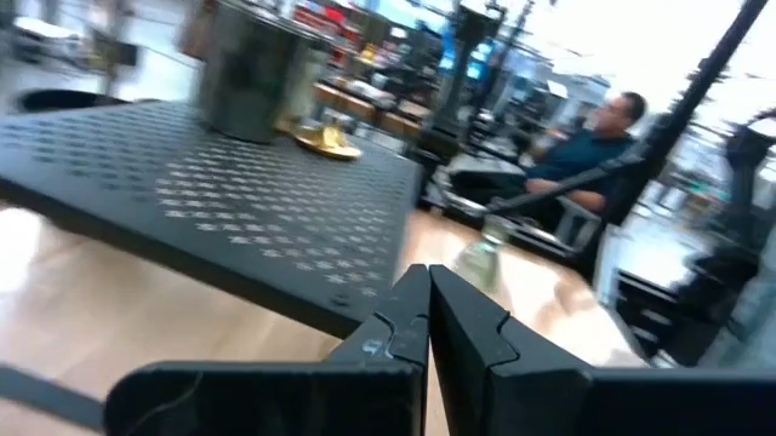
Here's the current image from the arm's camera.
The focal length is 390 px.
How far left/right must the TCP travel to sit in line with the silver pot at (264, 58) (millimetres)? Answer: 105 mm left
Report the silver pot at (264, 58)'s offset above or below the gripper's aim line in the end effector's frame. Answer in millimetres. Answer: 70 mm up
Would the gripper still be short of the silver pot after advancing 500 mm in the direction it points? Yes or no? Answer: No
